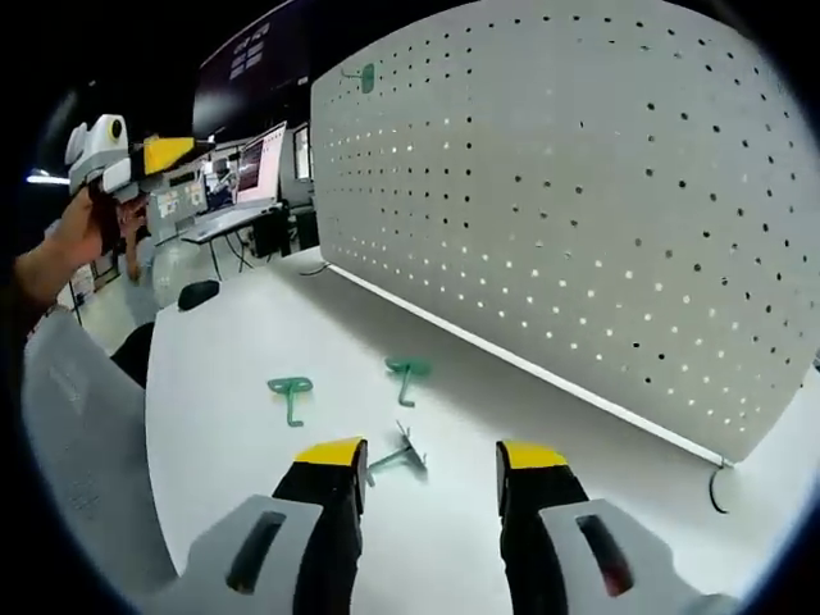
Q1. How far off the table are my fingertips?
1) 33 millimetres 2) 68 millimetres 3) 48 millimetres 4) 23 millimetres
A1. 2

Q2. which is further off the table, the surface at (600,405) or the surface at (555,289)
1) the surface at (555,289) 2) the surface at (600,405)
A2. 1

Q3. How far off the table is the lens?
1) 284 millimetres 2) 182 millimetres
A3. 2

